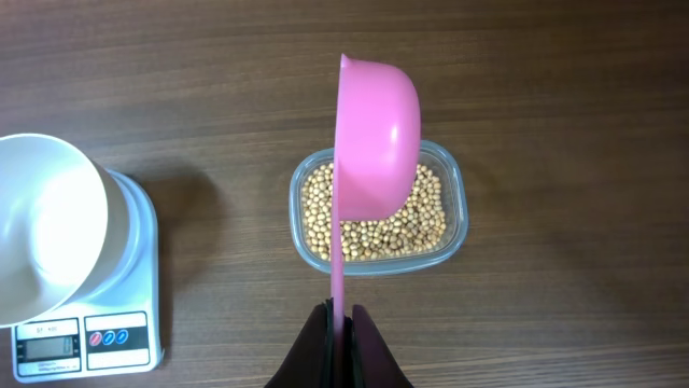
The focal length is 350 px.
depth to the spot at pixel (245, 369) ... 36 cm
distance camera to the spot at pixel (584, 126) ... 40 cm
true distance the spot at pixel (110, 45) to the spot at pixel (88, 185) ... 20 cm
